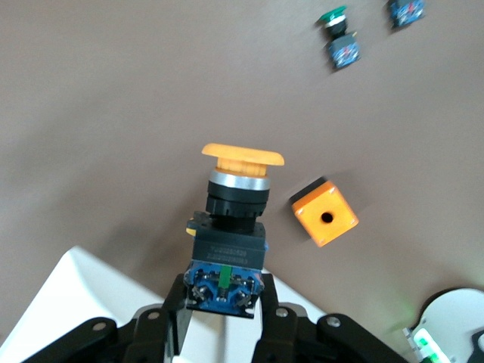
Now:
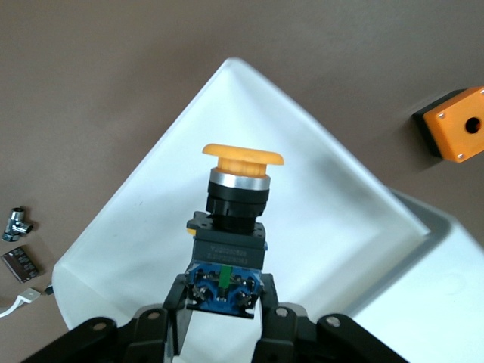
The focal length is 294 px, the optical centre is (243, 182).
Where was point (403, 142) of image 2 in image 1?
[285, 219]
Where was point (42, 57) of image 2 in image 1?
out of view
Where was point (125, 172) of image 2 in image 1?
[52, 258]
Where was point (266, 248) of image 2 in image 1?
moved
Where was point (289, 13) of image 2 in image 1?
[170, 123]
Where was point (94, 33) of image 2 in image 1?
[2, 149]
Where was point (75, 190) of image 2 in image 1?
[10, 276]
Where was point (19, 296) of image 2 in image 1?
out of view
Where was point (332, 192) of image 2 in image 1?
hidden
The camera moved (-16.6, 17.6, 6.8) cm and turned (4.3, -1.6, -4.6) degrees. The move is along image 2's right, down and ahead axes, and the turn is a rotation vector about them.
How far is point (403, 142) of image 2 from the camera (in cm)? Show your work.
Match in image 1: (285, 219)
Lens distortion: small
With the camera's turn undone = (285, 219) rotated by (-4.3, 1.6, 4.6) degrees = (290, 246)
Parallax in x = 290 - 403 = -113 px
Pixels from centre = 290 - 243 = 47 px
Depth = (focal length · move right - pixels from centre · move ahead) / parallax = (294 · (-16.6) - 47 · 6.8) / (-113) = (-4880.4 - 319.6) / (-113) = -5200 / (-113) = 46.0 cm
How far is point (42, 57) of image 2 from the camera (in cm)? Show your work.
Match in image 1: out of view, so can't triangulate
Estimated depth ≈ 45.4 cm
